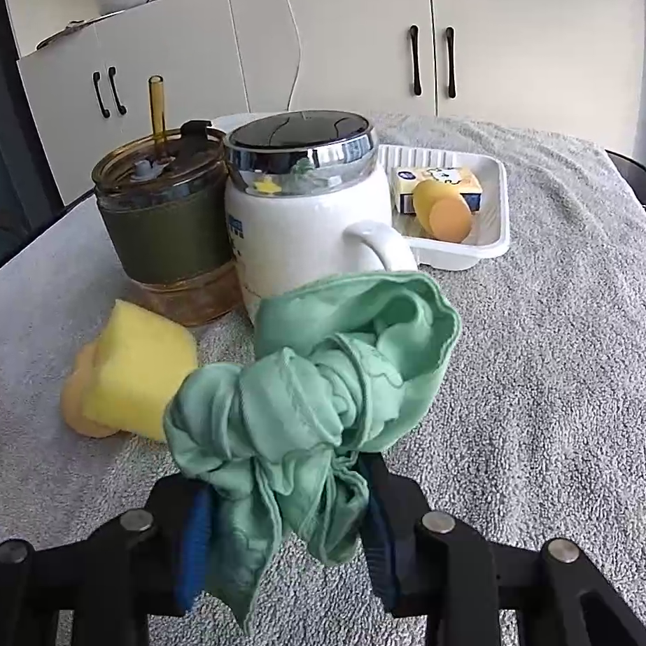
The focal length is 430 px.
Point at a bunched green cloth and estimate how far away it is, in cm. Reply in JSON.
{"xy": [319, 379], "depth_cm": 8.4}
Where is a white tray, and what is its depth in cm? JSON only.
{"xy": [494, 225], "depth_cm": 28.3}
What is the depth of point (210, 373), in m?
0.09
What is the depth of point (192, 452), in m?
0.09
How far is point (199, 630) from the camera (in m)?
0.14
